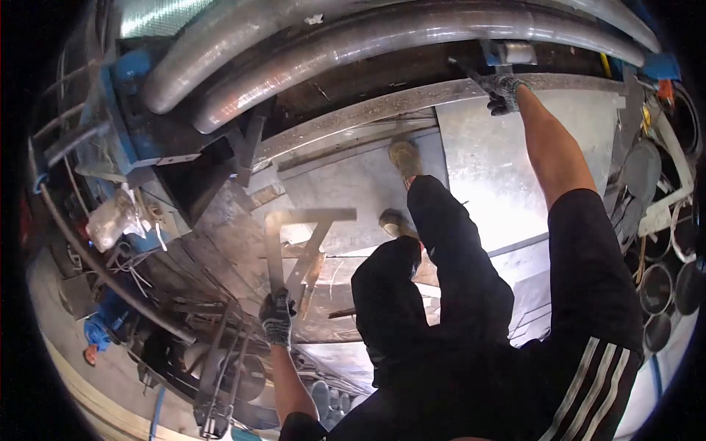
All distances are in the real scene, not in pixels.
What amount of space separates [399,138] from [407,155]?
0.074m

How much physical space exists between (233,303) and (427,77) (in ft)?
6.947

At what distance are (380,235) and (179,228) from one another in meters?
0.868

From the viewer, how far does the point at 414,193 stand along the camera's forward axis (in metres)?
0.711

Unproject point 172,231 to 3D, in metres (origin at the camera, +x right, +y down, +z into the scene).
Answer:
(-0.641, 0.055, 0.534)

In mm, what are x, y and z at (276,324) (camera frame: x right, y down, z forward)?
(-217, 263, 461)

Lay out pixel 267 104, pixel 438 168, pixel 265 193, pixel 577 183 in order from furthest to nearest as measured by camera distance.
pixel 265 193 > pixel 438 168 > pixel 267 104 > pixel 577 183

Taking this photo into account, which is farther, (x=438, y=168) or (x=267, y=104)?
(x=438, y=168)

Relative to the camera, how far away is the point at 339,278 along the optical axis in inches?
54.00

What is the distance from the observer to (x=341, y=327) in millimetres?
1789

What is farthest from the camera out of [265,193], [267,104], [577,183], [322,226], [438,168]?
[265,193]

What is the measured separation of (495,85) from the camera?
0.380 m

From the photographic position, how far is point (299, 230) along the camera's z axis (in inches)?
47.59

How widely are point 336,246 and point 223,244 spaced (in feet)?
2.467

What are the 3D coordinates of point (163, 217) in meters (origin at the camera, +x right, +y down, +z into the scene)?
(-0.665, 0.008, 0.512)

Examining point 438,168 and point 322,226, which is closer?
point 322,226

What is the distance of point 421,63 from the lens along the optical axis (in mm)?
695

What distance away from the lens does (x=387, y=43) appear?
16.59 inches

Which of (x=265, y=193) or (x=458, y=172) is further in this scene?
(x=265, y=193)

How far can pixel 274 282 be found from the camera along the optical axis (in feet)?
1.760

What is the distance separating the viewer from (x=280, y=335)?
454mm

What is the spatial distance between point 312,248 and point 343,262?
0.725 meters

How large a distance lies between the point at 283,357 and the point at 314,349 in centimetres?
215.3
